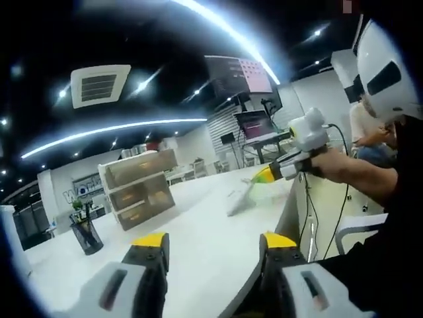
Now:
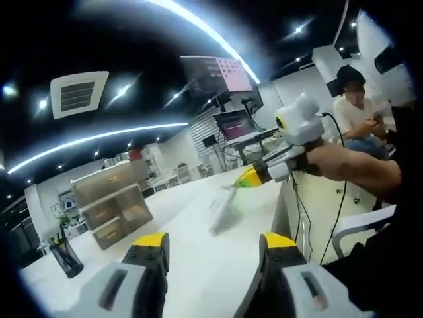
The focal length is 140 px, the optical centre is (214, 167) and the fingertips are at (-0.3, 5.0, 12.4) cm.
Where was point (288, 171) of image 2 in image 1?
[296, 172]
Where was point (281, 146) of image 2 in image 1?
[292, 150]
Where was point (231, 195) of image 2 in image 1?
[248, 189]
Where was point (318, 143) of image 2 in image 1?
[321, 150]
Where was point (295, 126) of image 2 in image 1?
[303, 136]
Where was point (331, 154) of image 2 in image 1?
[332, 160]
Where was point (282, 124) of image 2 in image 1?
[293, 132]
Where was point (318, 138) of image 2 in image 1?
[322, 145]
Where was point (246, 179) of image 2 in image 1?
[262, 176]
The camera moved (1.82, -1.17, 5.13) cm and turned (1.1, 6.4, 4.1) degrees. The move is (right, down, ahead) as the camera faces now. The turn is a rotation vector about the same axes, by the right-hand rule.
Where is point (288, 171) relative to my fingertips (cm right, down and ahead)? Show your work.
In image 1: (296, 172)
Lens distortion: too large to triangulate
Depth by eye ≈ 18.6 cm
Right of the camera ≈ 11.0 cm
Down from the camera ≈ 0.6 cm
Offset = (right, down, depth) − fingertips = (11.0, 0.6, 18.6) − (-0.3, 5.0, 12.4) = (11.3, -4.4, 6.2) cm
If I closed now, would that point be between the fingertips? no
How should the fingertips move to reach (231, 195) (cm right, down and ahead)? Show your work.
In image 1: (248, 189)
Lens distortion: small
Corrected for the turn = (248, 189) rotated by (-1.1, -6.4, -4.1) degrees = (233, 189)
Disparity in y = 189 − 195 = -6 px, too small to triangulate
Depth by eye ≈ 23.9 cm
Right of the camera = (x − centre x) × depth / focal length = (231 − 214) × 23.9 / 140 = 2.9 cm
Down from the camera = (y − centre y) × depth / focal length = (195 − 167) × 23.9 / 140 = 4.8 cm
Offset = (right, down, depth) − fingertips = (2.9, 4.8, 23.9) − (-0.3, 5.0, 12.4) = (3.2, -0.2, 11.5) cm
If I closed now, would that point be between the fingertips? no
